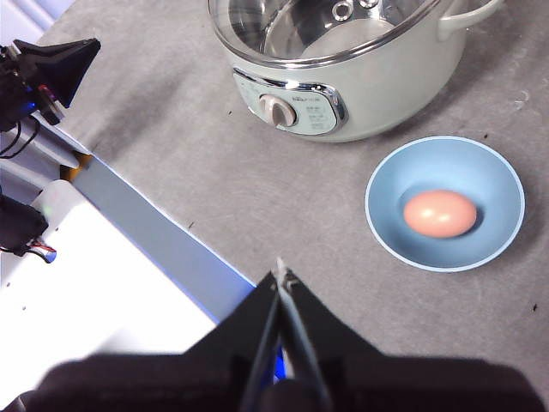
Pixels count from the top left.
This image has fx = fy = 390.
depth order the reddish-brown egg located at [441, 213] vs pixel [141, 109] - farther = Pixel [141, 109]
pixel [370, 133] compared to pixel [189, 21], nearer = Pixel [370, 133]
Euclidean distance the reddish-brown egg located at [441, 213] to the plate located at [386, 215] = 48 millimetres
